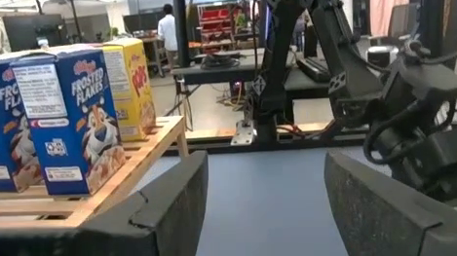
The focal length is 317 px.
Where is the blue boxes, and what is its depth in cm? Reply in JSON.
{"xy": [70, 116], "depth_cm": 25.4}
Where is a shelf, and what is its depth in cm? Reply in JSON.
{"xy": [119, 186], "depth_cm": 29.4}
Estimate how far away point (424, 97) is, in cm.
34.6
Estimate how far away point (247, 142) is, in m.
0.765
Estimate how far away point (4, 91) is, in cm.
28.5
